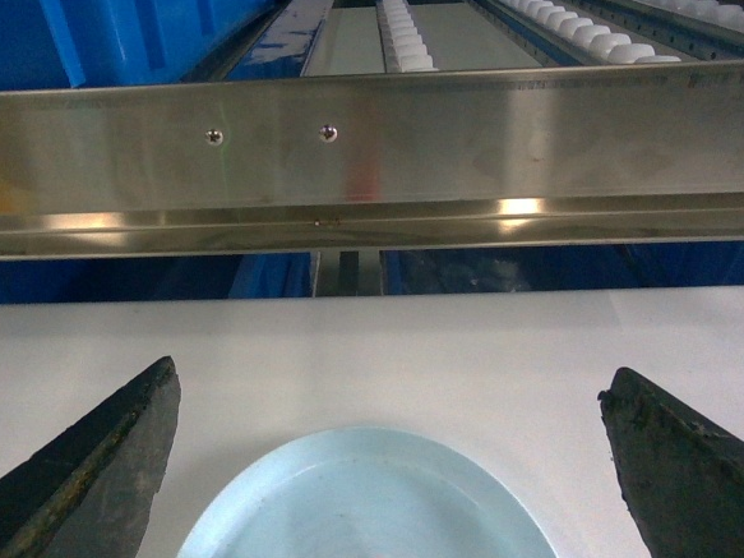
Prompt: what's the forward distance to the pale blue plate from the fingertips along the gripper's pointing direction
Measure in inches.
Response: Looks like 3.5 inches.

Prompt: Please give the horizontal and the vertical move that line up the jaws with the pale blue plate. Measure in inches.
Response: Move 0.3 inches left and 6.4 inches down.

